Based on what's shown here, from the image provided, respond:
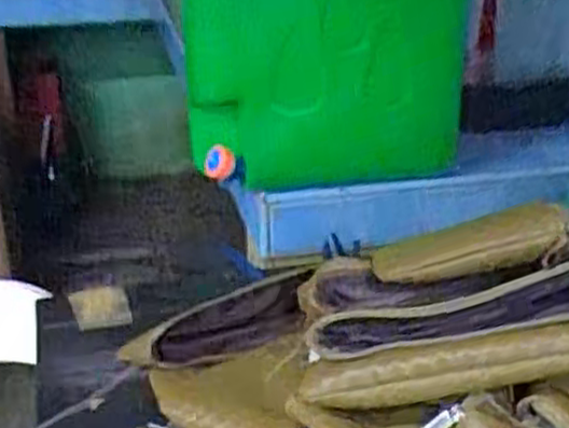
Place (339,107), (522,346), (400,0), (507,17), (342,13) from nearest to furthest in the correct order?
(522,346) → (342,13) → (400,0) → (339,107) → (507,17)

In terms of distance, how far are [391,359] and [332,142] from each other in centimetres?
65.5

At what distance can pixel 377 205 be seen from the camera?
102.0cm

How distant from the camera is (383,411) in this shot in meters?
0.46

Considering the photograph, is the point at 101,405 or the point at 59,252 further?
the point at 59,252

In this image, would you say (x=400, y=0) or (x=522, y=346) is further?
(x=400, y=0)

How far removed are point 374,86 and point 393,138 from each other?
0.530 feet

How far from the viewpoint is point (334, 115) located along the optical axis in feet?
3.33

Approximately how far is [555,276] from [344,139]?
0.65 metres

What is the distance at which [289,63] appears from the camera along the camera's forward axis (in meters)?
0.83

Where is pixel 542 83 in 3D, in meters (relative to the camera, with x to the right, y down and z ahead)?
(0.366, -0.184, 1.172)

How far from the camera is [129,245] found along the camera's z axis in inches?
103.87

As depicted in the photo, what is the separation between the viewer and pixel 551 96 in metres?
1.17

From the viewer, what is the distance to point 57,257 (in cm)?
271.9

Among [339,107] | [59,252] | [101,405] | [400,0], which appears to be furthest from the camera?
[59,252]

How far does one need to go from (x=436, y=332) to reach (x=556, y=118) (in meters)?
0.80

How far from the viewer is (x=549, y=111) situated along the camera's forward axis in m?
1.18

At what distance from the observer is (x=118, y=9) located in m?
2.66

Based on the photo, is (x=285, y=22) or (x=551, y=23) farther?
(x=551, y=23)

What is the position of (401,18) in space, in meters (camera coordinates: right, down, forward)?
(0.126, -0.209, 0.892)

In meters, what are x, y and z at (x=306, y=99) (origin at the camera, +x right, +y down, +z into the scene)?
(0.025, -0.130, 0.941)

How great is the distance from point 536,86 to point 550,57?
44 millimetres

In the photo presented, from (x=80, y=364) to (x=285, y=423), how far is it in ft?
0.95
